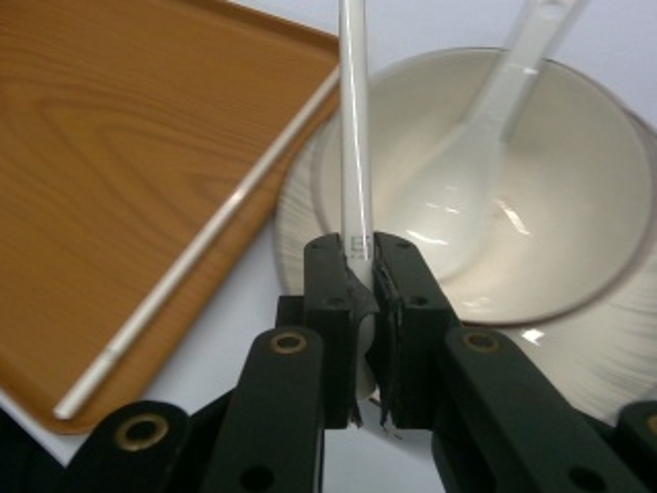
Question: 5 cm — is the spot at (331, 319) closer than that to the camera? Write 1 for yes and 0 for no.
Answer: 0

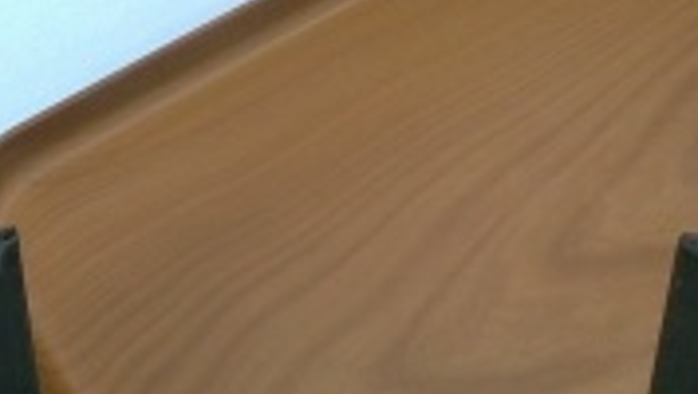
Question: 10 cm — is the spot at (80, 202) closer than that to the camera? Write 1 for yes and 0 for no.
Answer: 0

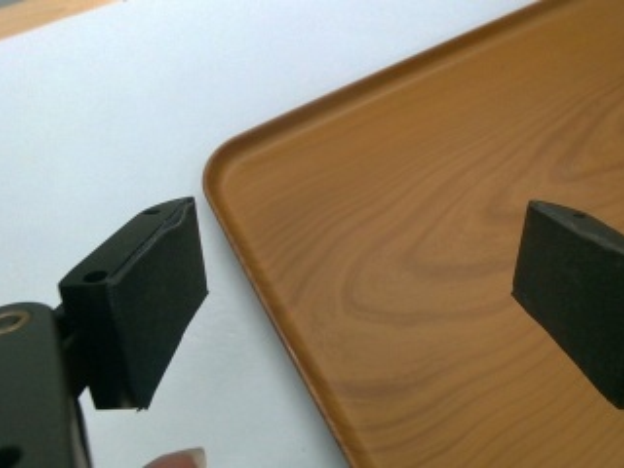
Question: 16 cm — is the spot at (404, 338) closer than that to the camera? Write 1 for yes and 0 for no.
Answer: 0

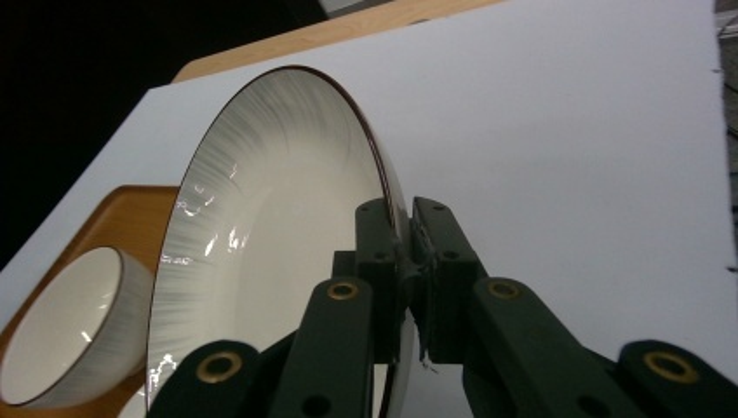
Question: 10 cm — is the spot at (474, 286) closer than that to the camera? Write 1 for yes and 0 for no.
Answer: 1

